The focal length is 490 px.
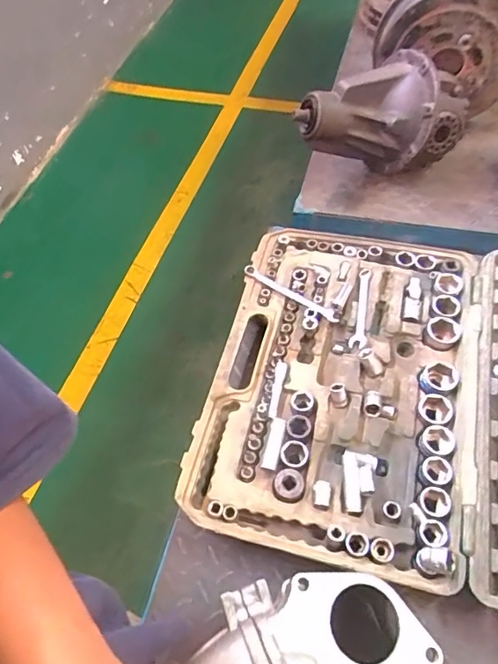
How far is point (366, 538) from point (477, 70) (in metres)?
0.814

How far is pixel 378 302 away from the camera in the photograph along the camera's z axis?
27.68 inches

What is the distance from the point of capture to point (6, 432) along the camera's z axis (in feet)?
0.911

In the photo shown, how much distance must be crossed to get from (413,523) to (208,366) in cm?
100.9

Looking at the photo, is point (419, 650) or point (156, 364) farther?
point (156, 364)

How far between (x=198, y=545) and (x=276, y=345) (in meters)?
0.271

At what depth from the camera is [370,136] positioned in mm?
824

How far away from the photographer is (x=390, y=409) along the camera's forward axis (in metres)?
0.623

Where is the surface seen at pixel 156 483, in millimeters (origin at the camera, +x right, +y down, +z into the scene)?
(-247, 404, 1298)

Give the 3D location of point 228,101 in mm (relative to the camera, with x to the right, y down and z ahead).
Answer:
(-90, -1003, 2125)

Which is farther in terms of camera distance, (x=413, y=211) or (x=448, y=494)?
(x=413, y=211)

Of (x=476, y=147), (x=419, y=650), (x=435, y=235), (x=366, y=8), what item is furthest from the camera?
(x=366, y=8)

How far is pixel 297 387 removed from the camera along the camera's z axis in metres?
0.634

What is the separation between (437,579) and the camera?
0.514 metres

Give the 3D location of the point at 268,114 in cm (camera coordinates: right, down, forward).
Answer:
(8.6, -94.5, 212.4)

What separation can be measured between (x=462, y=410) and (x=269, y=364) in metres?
0.251

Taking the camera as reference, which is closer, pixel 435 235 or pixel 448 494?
pixel 448 494

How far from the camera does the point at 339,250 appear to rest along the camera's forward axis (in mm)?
757

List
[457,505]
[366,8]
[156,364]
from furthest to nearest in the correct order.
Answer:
[156,364] > [366,8] > [457,505]

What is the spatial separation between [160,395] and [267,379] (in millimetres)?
903

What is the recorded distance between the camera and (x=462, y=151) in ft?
3.183

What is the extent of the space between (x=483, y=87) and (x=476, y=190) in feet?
0.620

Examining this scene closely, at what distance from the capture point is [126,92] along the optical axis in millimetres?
2262
